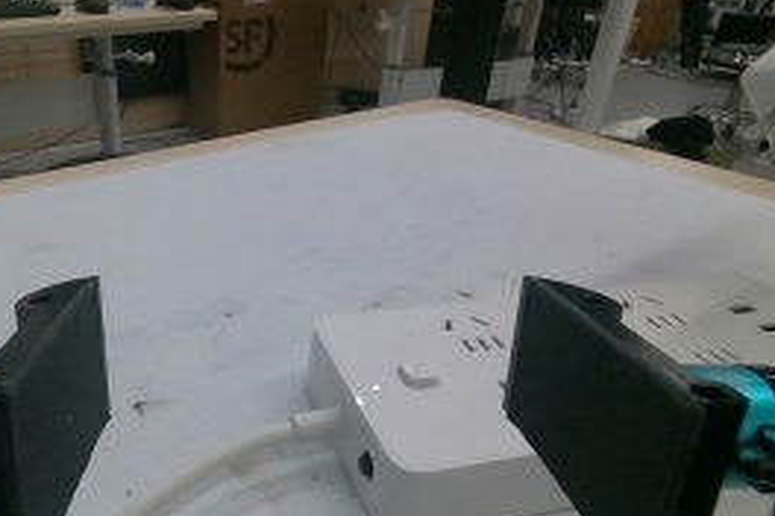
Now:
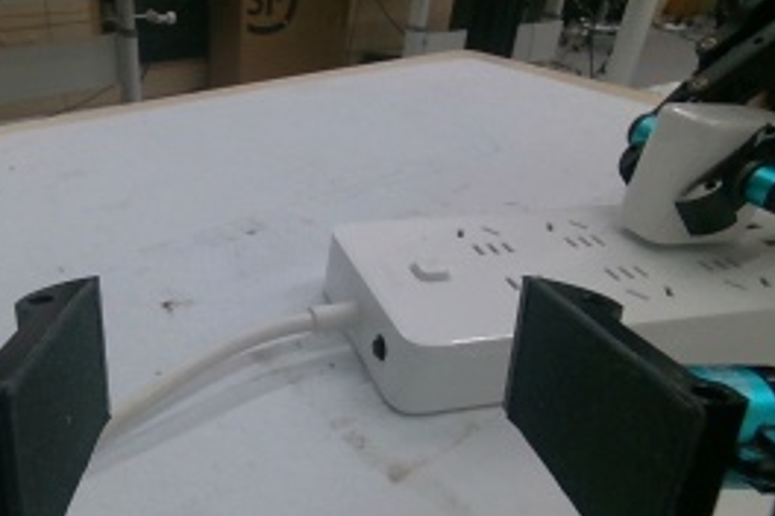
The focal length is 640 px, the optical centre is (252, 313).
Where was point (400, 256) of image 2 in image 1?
[386, 356]
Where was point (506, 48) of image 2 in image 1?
[482, 85]
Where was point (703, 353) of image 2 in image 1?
hidden
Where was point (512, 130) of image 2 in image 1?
[493, 190]
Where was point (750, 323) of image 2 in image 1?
hidden
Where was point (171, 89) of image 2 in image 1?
[151, 126]
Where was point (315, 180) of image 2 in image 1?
[295, 251]
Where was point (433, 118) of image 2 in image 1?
[413, 178]
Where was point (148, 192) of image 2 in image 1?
[120, 267]
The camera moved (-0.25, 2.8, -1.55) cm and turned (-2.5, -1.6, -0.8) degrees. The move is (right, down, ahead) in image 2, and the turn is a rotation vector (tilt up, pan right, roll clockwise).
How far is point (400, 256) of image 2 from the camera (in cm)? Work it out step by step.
Match in image 1: (386, 356)
Lens distortion: small
Without the rotation = (386, 356) rotated by (2.5, 1.6, 0.8) degrees = (404, 330)
Disparity in y = 330 - 256 = 74 px
Pixels from centre = 330 - 313 = 17 px
Depth = (focal length · move down - pixels from centre · move ahead) / disparity = (640 · 2.8 - 17 · (-1.55)) / 74 = (1792 - (-26.35)) / 74 = 1818.35 / 74 = 24.6 cm
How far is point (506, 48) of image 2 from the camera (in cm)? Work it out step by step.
Match in image 1: (482, 85)
Lens distortion: small
Without the rotation = (482, 85) rotated by (2.5, 1.6, 0.8) degrees = (510, 54)
Disparity in y = 54 - 48 = 6 px, too small to triangulate
Depth ≈ 140.1 cm
